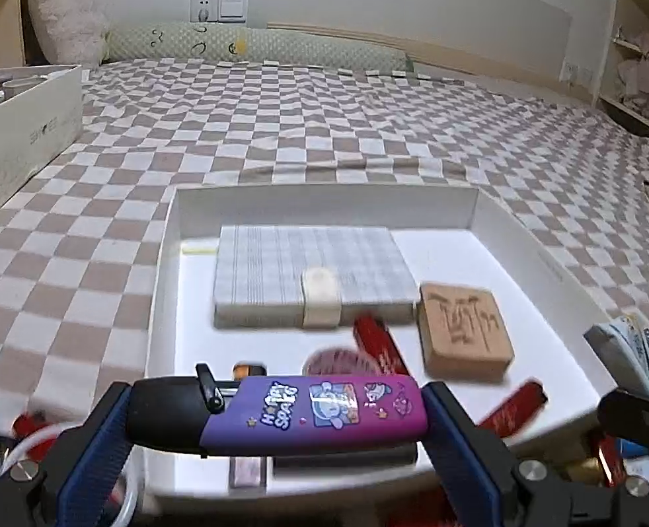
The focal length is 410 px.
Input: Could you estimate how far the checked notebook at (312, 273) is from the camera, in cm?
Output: About 29.4 cm.
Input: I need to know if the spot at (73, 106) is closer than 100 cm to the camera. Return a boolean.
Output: True
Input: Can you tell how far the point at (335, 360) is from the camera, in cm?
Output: About 22.7 cm.
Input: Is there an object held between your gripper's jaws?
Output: Yes, there is.
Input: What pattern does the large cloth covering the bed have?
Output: A brown and white check
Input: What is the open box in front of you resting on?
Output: It is resting on a bed with a fabric cover.
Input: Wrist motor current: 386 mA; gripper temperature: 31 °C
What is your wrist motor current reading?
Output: My wrist motor current reads 386 mA.
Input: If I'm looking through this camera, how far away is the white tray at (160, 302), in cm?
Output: About 22.9 cm.
